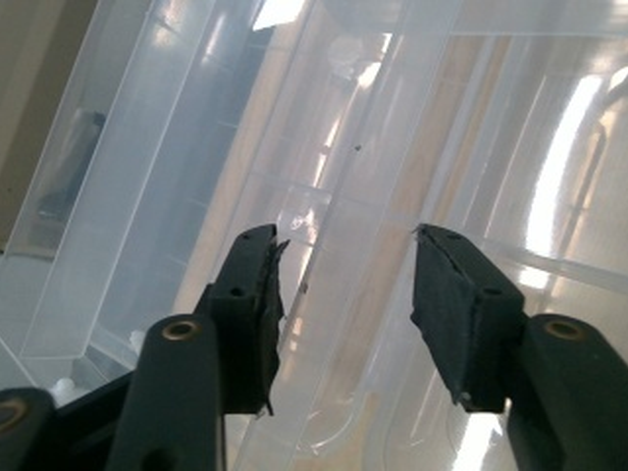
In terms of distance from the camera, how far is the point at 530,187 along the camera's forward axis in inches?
10.20

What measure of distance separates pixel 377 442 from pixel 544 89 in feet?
0.81

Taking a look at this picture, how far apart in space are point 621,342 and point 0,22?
1.30 meters

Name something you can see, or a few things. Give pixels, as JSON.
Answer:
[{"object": "box", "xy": [350, 185]}]

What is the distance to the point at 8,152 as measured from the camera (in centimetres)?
105.7

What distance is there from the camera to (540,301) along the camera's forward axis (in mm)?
244

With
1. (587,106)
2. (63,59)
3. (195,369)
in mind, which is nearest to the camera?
(195,369)

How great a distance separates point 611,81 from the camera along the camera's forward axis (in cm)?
24.7

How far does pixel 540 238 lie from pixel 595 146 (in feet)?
0.20

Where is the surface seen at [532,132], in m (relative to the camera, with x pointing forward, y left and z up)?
(0.264, -0.135, 0.064)

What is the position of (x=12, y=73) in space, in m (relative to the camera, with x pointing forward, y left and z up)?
(1.020, 0.739, 0.397)

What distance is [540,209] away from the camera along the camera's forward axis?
0.833ft

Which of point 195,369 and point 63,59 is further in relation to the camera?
point 63,59

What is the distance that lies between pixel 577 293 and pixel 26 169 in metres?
1.27

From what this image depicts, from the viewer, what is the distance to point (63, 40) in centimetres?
108.6

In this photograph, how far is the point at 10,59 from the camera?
1.01 metres

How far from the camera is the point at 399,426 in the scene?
0.27m
